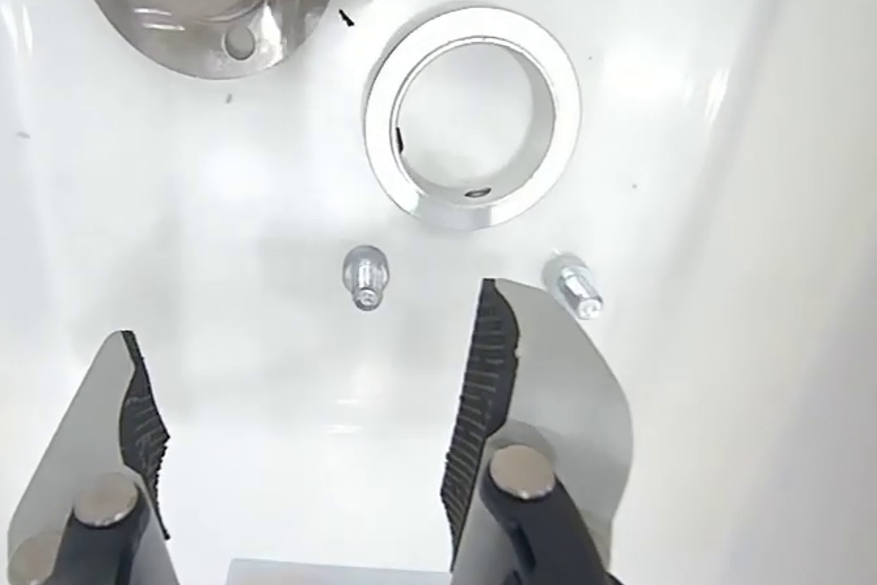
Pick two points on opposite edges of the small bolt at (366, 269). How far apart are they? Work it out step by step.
Physical size ≈ 1.8 cm
Edge pixels: (366, 245), (366, 311)
Size in pixels = 311 − 245 = 66 px
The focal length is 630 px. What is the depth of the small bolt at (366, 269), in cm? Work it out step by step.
Depth = focal length × physical size / size in pixels = 630 × 1.8 / 66 = 17.2 cm
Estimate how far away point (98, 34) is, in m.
0.145
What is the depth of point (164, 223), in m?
0.168
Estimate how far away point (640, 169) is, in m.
0.159
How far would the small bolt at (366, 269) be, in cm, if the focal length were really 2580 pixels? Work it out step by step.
Depth = focal length × physical size / size in pixels = 2580 × 1.8 / 66 = 70.4 cm
